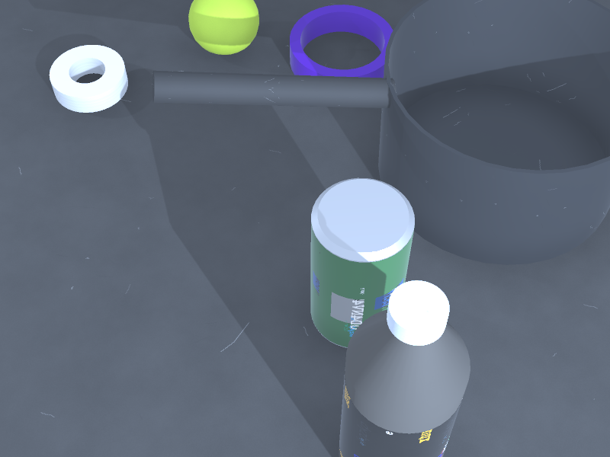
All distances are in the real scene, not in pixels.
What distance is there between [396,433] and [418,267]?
0.716 feet

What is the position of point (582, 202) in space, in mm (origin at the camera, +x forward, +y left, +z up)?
(623, -198, 19)

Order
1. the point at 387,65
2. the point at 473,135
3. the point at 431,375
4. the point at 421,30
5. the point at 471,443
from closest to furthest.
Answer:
the point at 431,375 < the point at 471,443 < the point at 387,65 < the point at 421,30 < the point at 473,135

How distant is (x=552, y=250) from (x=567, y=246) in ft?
0.048

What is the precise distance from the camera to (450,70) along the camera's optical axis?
76.4cm

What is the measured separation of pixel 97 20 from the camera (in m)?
0.841

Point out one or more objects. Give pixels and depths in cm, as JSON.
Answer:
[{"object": "bottle", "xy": [403, 378], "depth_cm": 44.9}]

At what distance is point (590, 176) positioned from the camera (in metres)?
0.596

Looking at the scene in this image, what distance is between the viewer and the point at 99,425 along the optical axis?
60.1cm

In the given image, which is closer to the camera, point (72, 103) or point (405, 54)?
point (405, 54)

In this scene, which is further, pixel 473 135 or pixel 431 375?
pixel 473 135

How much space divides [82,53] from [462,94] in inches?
13.45

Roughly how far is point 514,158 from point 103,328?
36.1cm

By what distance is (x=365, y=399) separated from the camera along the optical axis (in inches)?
18.33

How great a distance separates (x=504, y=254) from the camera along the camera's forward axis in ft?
2.185

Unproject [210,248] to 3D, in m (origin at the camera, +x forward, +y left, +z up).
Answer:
(0.687, 0.074, -0.016)

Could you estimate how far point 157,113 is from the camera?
2.528ft

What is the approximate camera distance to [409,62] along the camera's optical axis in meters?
0.721
